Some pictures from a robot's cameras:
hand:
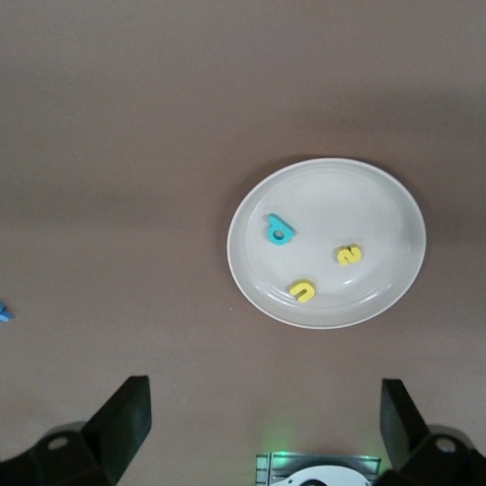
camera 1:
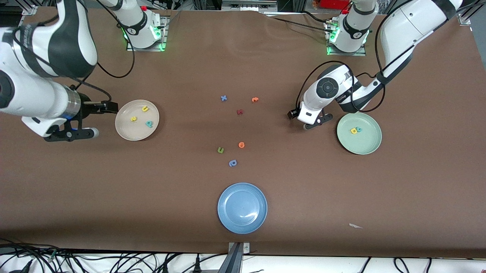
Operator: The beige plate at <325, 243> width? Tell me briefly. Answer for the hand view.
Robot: Approximately 19.8cm.
